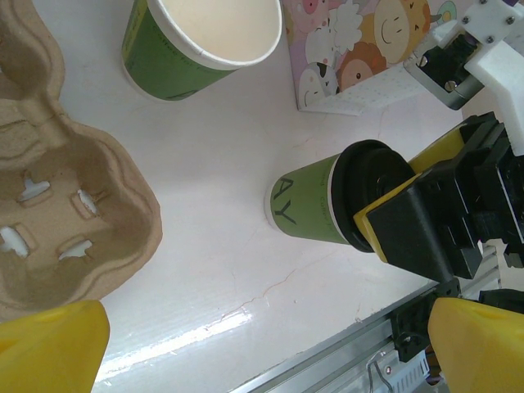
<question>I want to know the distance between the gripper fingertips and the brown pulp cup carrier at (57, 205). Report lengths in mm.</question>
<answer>The gap is 190 millimetres.</answer>
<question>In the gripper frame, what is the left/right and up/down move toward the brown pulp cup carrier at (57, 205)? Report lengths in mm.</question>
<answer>Go 142 millimetres to the left and 28 millimetres down.</answer>
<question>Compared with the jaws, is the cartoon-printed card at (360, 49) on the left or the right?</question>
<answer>For the cartoon-printed card at (360, 49), it's right.</answer>
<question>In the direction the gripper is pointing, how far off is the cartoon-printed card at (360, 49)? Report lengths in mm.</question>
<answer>It's 253 millimetres.</answer>
